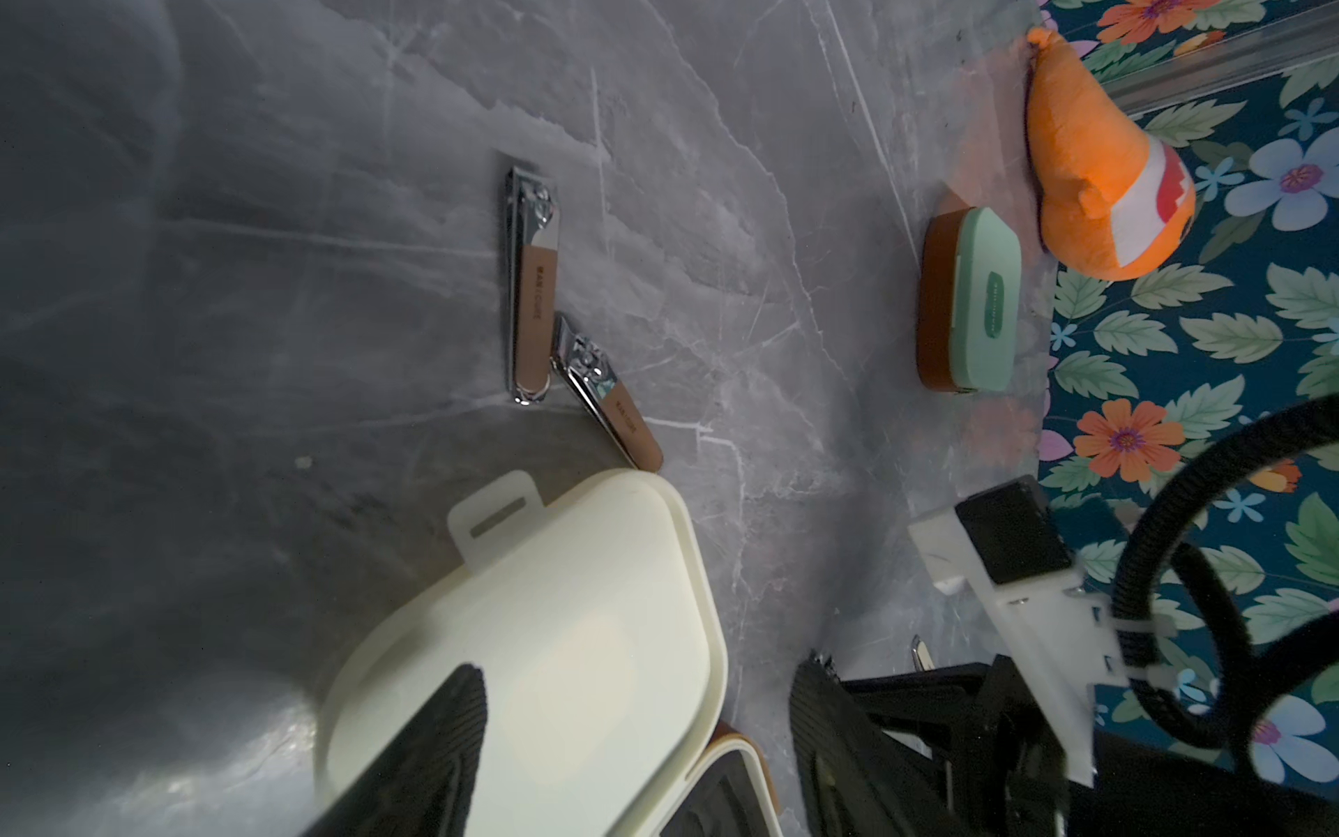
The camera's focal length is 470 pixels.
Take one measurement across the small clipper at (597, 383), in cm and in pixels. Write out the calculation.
Real span: about 5.7 cm
Edge pixels: (556, 330), (661, 464)
Span in pixels = sqrt((661 - 556)^2 + (464 - 330)^2) = 170 px
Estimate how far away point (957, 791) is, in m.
0.169
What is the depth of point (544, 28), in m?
0.131
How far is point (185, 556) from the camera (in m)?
0.091
